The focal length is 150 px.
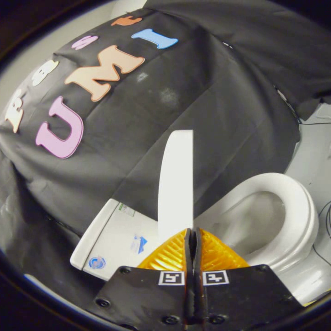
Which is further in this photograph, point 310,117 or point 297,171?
point 310,117

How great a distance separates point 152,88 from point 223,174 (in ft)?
1.95

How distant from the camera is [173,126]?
662 mm

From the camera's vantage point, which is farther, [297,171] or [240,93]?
[240,93]

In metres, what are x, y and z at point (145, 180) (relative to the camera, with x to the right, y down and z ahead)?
(-0.090, 0.076, 0.679)

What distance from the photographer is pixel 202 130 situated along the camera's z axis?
66.9 cm

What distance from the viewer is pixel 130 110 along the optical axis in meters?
0.64

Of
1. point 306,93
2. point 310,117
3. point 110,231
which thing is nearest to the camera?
point 110,231

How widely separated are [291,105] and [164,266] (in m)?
1.17

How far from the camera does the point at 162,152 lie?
2.208 feet

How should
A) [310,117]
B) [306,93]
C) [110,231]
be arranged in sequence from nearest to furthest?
[110,231] < [306,93] < [310,117]

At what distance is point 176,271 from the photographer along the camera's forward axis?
0.06 metres

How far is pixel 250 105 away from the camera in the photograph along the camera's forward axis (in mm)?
662

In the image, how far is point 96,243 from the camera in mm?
319

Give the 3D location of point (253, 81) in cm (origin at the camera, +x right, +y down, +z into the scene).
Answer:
(47.3, -58.4, 63.8)

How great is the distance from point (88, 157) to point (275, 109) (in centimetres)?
105.8

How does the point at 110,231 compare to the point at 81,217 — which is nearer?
the point at 110,231

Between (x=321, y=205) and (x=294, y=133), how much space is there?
61.0cm

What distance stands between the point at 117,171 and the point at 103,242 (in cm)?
39.1

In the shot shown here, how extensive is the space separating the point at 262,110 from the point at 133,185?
32.06 inches

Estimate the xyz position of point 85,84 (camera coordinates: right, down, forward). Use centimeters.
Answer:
(-41.6, -44.5, 55.1)

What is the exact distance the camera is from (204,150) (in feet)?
2.23

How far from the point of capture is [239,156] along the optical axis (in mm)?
691
